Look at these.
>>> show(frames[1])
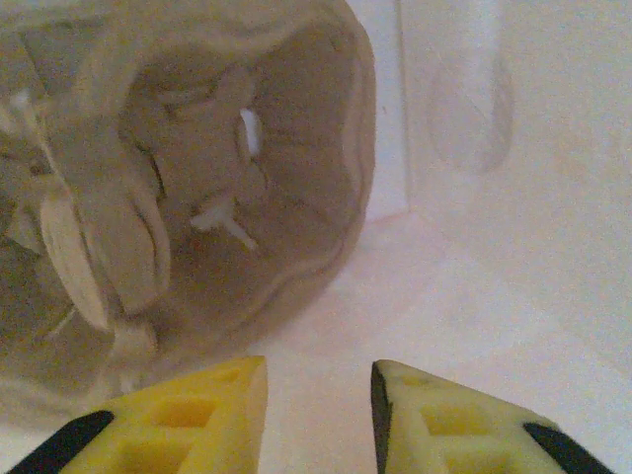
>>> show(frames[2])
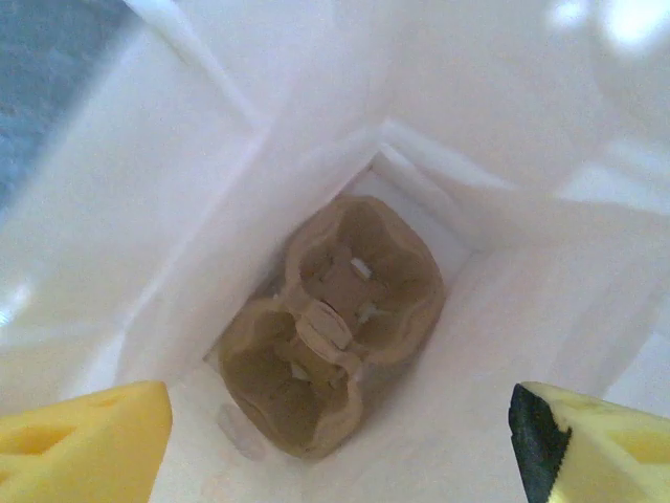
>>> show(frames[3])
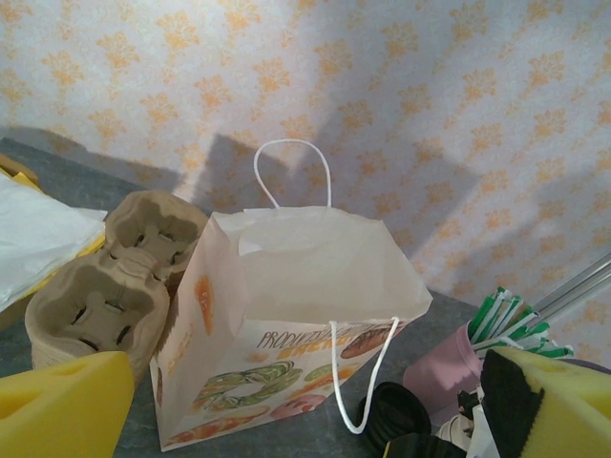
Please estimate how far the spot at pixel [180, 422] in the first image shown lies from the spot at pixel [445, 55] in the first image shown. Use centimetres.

17.7

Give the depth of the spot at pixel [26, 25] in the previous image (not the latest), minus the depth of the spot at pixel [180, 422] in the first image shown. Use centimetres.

15.9

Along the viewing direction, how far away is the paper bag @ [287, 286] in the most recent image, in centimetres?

47.0

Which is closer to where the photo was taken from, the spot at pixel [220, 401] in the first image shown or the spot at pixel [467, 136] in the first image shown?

spot at pixel [220, 401] in the first image shown

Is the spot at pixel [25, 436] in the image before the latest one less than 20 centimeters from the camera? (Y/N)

Y

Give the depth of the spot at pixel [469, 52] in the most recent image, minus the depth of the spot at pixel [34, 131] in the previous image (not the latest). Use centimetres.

28.6

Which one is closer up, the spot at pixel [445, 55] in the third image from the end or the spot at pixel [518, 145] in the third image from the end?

spot at pixel [445, 55] in the third image from the end

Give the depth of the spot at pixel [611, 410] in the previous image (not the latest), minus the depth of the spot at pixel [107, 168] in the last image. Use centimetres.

-58.9

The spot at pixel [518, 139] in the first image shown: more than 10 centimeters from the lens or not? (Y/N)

Y

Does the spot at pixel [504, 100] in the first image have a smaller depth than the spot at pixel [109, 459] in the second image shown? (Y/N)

N

